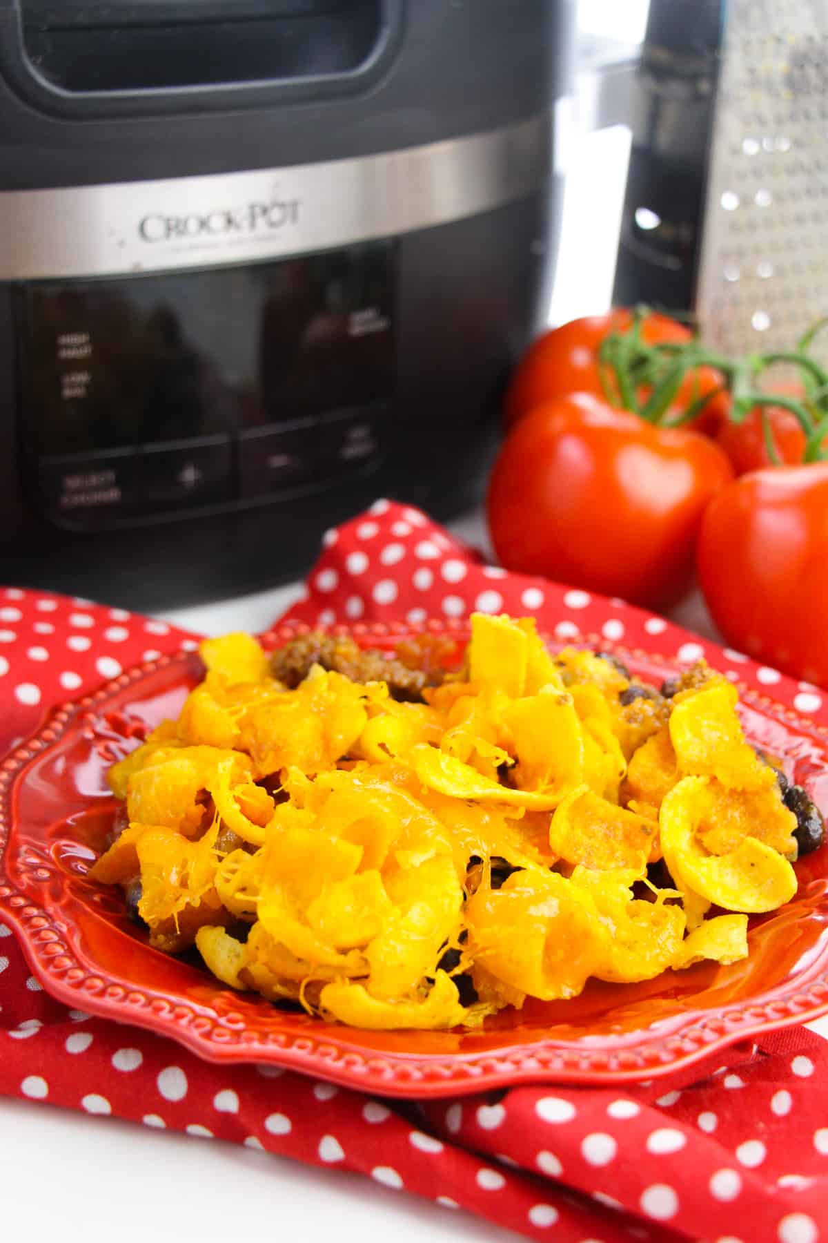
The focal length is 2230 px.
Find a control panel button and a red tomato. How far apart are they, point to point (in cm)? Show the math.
Control panel button: pixel (185, 474), depth ≈ 73.3 cm
Red tomato: pixel (602, 498), depth ≈ 76.0 cm
Offset in the image plane ≈ 13.9 cm
Depth offset = 76.0 - 73.3 = 2.7 cm
Distance = √(offset in the image plane² + depth offset²) = √(13.9² + 2.7²) = 14.2 cm
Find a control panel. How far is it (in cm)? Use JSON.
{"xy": [205, 383], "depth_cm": 72.1}
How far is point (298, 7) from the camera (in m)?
0.69
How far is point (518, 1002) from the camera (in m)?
0.54
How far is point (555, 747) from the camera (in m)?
0.58
